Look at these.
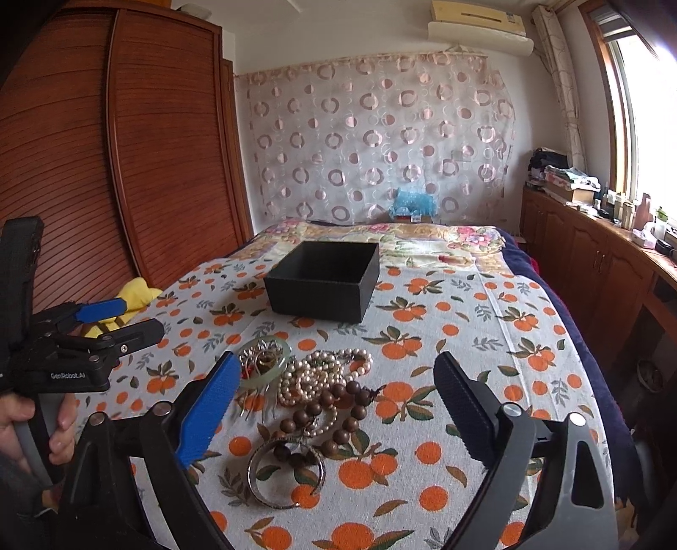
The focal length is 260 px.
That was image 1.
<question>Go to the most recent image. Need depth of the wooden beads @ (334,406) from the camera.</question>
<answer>Roughly 21.4 cm from the viewpoint.</answer>
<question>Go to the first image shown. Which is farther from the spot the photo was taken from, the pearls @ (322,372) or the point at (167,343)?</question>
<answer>The point at (167,343) is the farther one.</answer>
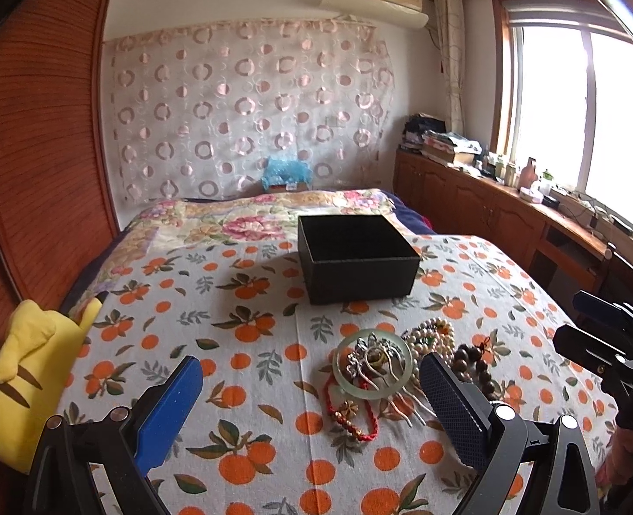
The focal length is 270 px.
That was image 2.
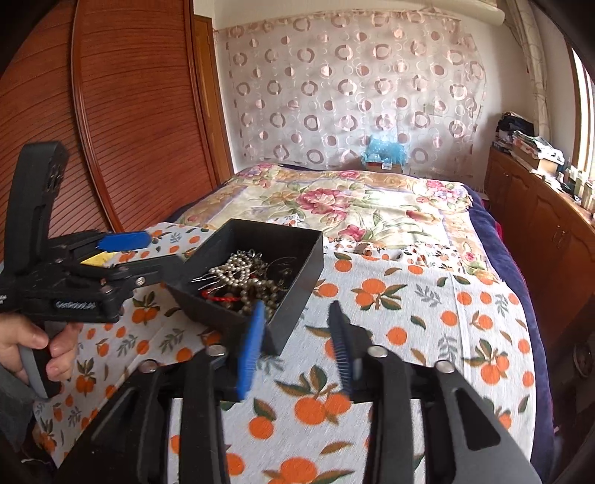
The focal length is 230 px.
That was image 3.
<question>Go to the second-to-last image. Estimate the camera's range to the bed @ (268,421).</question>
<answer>Roughly 17.7 cm.</answer>
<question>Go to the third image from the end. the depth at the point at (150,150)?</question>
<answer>That's 74.4 cm.</answer>
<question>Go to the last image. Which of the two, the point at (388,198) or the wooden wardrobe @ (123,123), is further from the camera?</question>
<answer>It would be the point at (388,198).</answer>
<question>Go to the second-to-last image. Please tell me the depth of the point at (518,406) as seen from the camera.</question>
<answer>Close to 17.7 cm.</answer>
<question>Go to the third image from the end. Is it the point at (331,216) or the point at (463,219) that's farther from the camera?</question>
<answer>Farther: the point at (331,216)</answer>
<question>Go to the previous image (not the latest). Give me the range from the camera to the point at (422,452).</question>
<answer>The depth is 15.3 cm.</answer>
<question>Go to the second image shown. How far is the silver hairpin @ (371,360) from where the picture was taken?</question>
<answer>I'd estimate 22.8 cm.</answer>
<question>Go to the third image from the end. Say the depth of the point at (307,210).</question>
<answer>About 228.4 cm from the camera.</answer>
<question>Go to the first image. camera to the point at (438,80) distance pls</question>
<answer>I'd estimate 145.6 cm.</answer>
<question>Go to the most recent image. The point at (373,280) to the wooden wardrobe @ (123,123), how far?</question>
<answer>approx 106.9 cm</answer>
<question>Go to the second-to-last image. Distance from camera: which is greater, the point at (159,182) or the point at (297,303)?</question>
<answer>The point at (159,182), it's more distant.</answer>
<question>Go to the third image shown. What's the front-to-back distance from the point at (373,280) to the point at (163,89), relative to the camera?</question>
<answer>Close to 50.9 cm.</answer>
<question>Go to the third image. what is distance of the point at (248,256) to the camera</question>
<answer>The camera is 29.4 cm from the point at (248,256).</answer>
